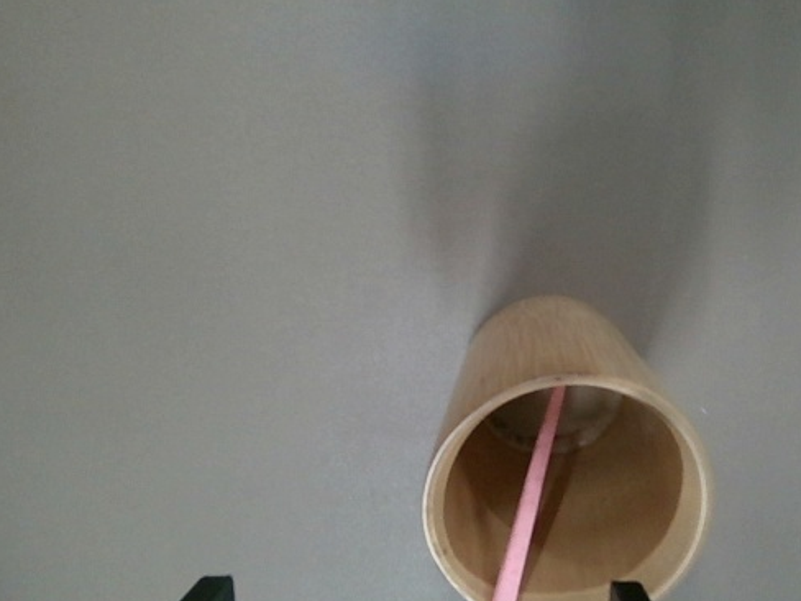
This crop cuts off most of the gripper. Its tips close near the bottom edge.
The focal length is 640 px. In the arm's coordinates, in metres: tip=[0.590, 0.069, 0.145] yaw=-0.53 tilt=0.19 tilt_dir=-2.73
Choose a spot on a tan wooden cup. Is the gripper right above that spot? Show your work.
Tan wooden cup: at (624, 513)
Spot straight below the gripper: (442, 541)
Gap right in the picture ≈ 0.058 m
Gap up in the picture ≈ -0.009 m (as if seen from straight overhead; perspective puts the point's pixel above the landing spot)
Picture right, in the arm's axes = (cos(yaw), sin(yaw)) = (cos(-0.53), sin(-0.53)) = (0.863, -0.506)
Picture up, in the arm's axes = (-sin(yaw), cos(yaw)) = (0.506, 0.863)
Move = gap right × picture right + gap up × picture up = 0.058 × (0.863, -0.506) + (-0.009) × (0.506, 0.863) = (0.045, -0.037) m
Target = tip + move = (0.590, 0.069) + (0.045, -0.037) = (0.635, 0.032) m
Distance to move = √(0.045² + (-0.037)²) = 0.058 m
Lined up (within 0.02 m)? 0.058 ≥ 0.02, so no
